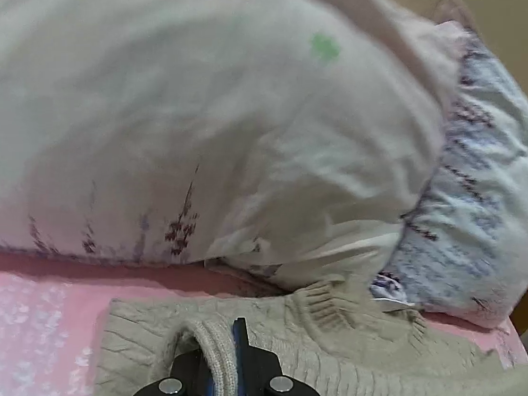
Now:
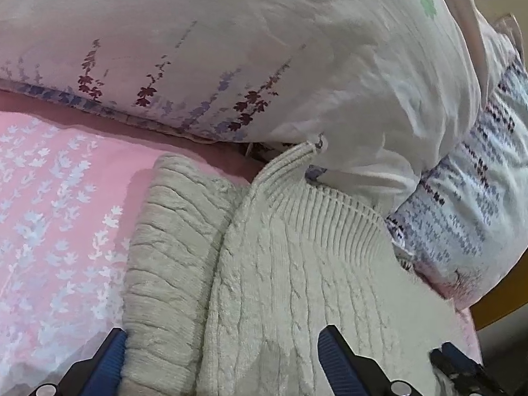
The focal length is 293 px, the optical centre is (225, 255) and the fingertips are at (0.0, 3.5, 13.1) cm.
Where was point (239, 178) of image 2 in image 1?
[198, 293]
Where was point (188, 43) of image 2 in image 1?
[98, 202]
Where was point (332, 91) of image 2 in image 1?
[247, 197]
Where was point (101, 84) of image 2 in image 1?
[52, 244]
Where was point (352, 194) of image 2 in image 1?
[318, 277]
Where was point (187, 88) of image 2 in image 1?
[117, 235]
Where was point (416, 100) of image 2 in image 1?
[348, 164]
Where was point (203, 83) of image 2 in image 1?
[127, 228]
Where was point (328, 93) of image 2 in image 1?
[244, 200]
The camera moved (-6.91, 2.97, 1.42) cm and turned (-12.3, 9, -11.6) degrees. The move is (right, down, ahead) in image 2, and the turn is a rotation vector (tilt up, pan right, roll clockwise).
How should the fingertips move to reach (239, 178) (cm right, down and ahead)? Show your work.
Same point in image 1: (198, 293)
Lens distortion: small
Without the rotation = (198, 293) rotated by (12.3, -9, 11.6) degrees = (150, 219)
Shift in x = 150 - 239 = -89 px
Pixels from centre = 150 - 225 = -75 px
Depth = (focal length × move right - pixels from centre × move ahead) / shift = (293 × (-6.91) - (-75) × 1.42) / (-89) = (-2024.63 - (-106.5)) / (-89) = -1918.13 / (-89) = 21.6 cm
Right of the camera ≈ 1.0 cm
Down from the camera ≈ -5.8 cm
From the fingertips = (right, down, depth) - fingertips = (1.0, -5.8, 21.6) - (0.0, 3.5, 13.1) = (1.0, -9.3, 8.5) cm
Between the fingers? no
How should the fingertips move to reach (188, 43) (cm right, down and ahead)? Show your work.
Same point in image 1: (98, 202)
Lens distortion: large, but it has little effect on this depth
Without the rotation = (98, 202) rotated by (12.3, -9, 11.6) degrees = (49, 91)
Shift in x = 49 - 188 = -139 px
Pixels from centre = 49 - 225 = -176 px
Depth = (focal length × move right - pixels from centre × move ahead) / shift = (293 × (-6.91) - (-176) × 1.42) / (-139) = (-2024.63 - (-249.92)) / (-139) = -1774.71 / (-139) = 12.8 cm
Right of the camera ≈ -2.0 cm
Down from the camera ≈ -11.6 cm
From the fingertips = (right, down, depth) - fingertips = (-2.0, -11.6, 12.8) - (0.0, 3.5, 13.1) = (-2.0, -15.1, -0.3) cm
Between the fingers? no
